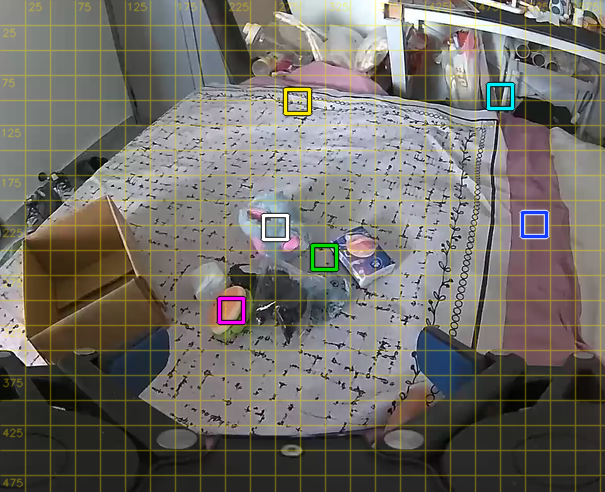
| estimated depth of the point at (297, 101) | 83 cm |
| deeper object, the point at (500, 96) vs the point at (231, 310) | The point at (500, 96) |
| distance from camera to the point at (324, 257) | 49 cm |
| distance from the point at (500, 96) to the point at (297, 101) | 70 cm |
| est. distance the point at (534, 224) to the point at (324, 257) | 31 cm |
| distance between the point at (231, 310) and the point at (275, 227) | 11 cm |
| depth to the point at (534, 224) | 49 cm |
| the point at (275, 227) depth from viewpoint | 46 cm |
